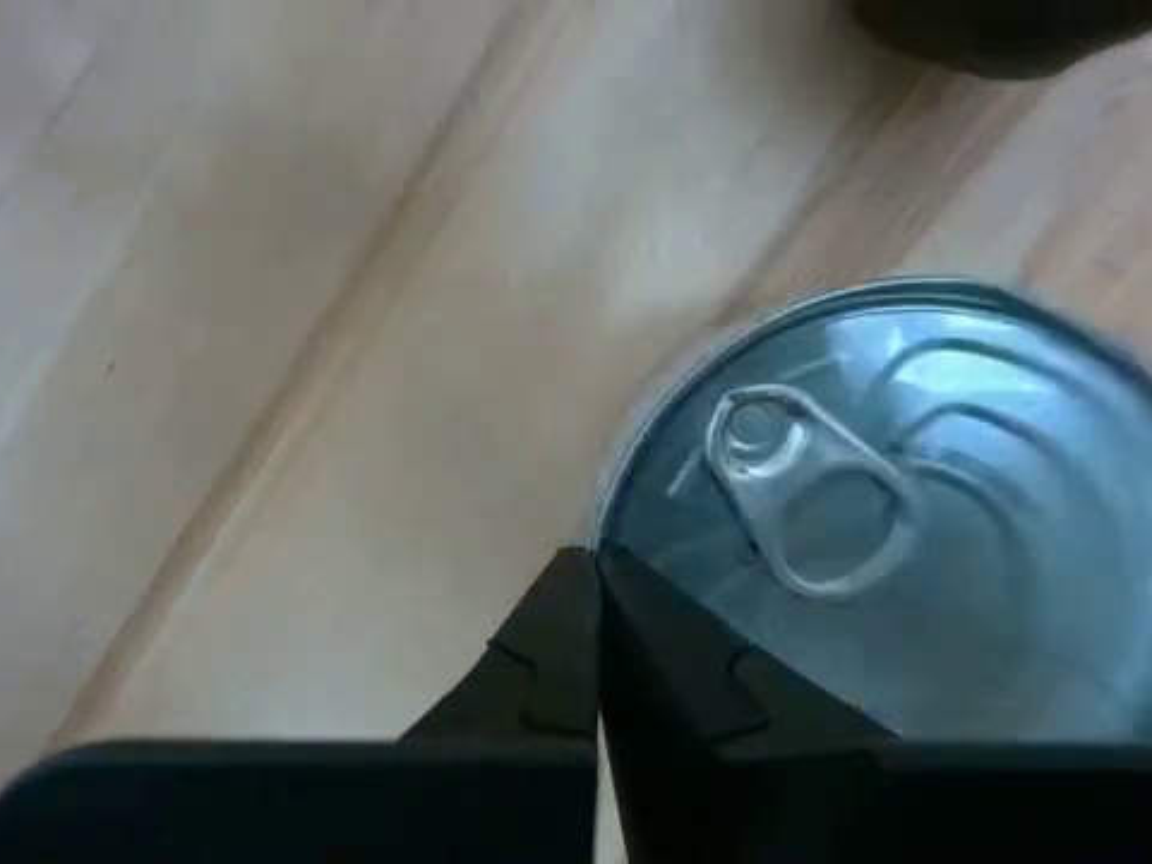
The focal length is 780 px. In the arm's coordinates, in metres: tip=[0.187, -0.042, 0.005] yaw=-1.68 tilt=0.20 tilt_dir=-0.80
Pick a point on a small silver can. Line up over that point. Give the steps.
Small silver can: pixel (918, 517)
Where the gripper would land: (569, 527)
Gap right in the image ≈ 0.049 m
Gap up in the image ≈ 0.005 m
Image right, in the arm's axes = (cos(yaw), sin(yaw)) = (cos(-1.68), sin(-1.68)) = (-0.109, -0.994)
Image up, in the arm's axes = (-sin(yaw), cos(yaw)) = (0.994, -0.109)
Move = gap right * image right + gap up * image up = 0.049 * (-0.109, -0.994) + 0.005 * (0.994, -0.109) = (0.000, -0.049) m
Target = tip + move = (0.187, -0.042) + (0.000, -0.049) = (0.187, -0.091) m
Length of the move = sqrt(0.000^2 + (-0.049)^2) = 0.049 m
Already lined up (within 0.02 m)? 0.049 >= 0.02, so no
